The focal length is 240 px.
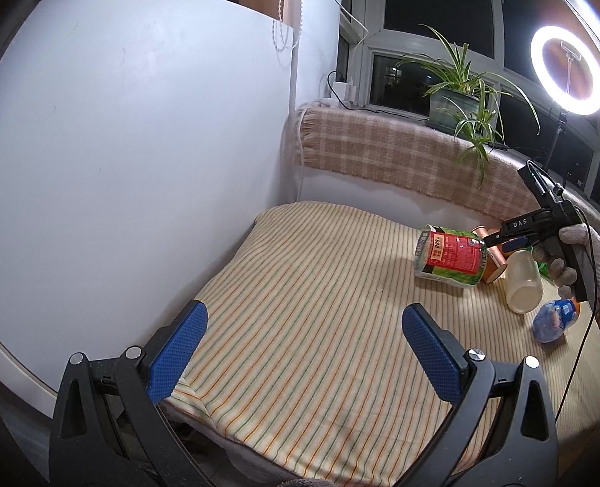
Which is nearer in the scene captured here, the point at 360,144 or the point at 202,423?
the point at 202,423

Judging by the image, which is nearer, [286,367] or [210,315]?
[286,367]

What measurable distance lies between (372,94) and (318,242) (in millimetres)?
1019

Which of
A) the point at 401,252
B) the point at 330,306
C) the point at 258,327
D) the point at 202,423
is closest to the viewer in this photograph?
the point at 202,423

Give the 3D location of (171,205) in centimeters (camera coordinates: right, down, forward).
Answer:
(-16.3, -4.7, 26.2)

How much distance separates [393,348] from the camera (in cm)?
22.4

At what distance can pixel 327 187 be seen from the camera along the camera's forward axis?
1.717 ft

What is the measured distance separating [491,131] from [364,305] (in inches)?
15.14

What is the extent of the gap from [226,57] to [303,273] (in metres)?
0.330

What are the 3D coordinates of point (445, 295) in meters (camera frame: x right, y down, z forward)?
(0.211, 0.078, 0.288)

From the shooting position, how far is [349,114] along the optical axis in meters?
0.419

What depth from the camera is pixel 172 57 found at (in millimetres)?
171

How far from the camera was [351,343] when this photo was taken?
0.232 meters

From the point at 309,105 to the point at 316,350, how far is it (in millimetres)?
488

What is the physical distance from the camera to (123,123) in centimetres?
15.9

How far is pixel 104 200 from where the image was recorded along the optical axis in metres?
0.171

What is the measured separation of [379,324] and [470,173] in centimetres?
36.1

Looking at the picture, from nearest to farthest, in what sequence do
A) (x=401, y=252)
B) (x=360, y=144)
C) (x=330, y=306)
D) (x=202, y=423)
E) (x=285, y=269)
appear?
(x=202, y=423) < (x=330, y=306) < (x=285, y=269) < (x=401, y=252) < (x=360, y=144)

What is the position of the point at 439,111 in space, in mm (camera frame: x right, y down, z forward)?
(337, -317, 424)

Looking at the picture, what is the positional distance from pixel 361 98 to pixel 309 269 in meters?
1.024

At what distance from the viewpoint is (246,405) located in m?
0.169

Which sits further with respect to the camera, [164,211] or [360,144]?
[360,144]

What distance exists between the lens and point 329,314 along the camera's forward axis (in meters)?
0.263
